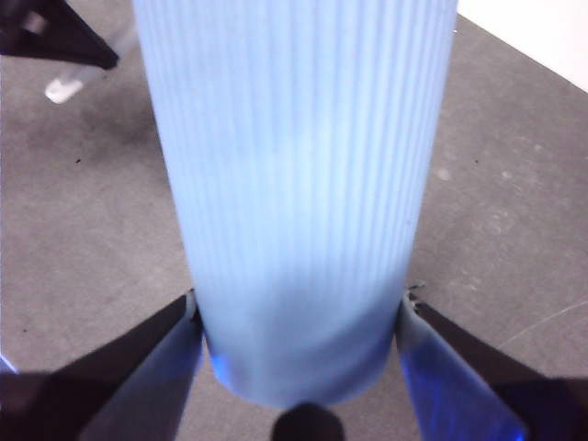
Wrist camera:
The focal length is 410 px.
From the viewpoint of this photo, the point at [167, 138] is 0.084 m away.
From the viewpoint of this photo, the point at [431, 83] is 0.077 m away.
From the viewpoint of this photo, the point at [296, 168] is 0.075 m away.
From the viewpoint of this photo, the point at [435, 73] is 0.077 m away.
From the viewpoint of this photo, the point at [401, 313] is 0.119 m away.
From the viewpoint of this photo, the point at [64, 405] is 0.062 m away.
